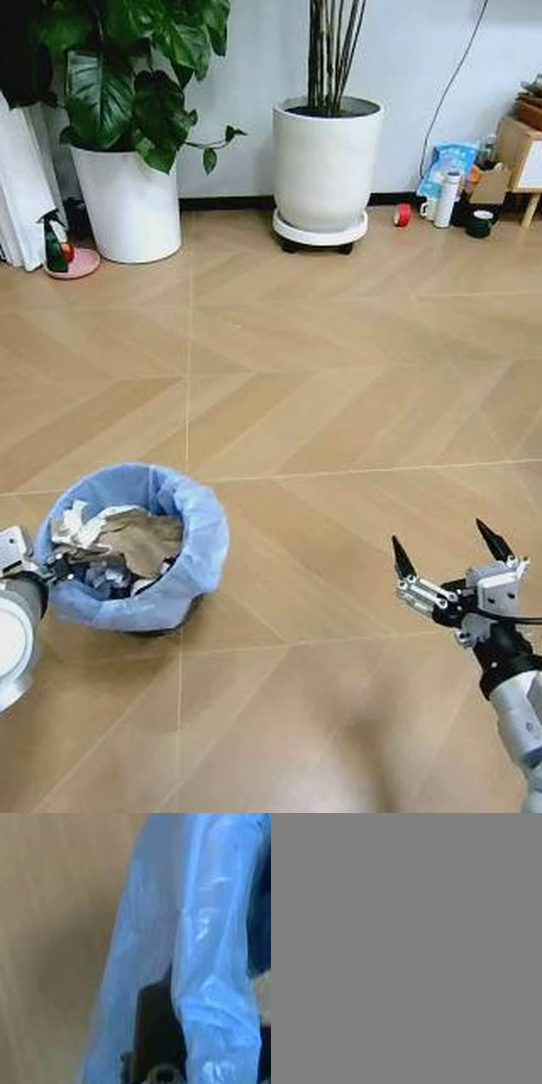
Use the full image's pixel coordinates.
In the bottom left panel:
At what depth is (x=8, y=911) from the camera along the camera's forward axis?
399 millimetres

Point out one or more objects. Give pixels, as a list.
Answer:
- trash bin [202, 960]

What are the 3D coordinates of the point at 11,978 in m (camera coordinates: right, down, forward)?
(-0.106, 0.020, 0.386)

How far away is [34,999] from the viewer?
0.39 meters

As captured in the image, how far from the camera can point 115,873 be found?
1.390 ft

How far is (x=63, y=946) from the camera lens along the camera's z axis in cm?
39.9

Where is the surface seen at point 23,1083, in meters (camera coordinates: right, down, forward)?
(-0.092, 0.084, 0.369)

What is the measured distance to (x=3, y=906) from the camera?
0.40 metres

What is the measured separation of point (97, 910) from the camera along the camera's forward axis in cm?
41.2

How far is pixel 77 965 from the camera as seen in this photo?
396 mm

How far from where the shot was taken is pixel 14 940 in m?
0.39
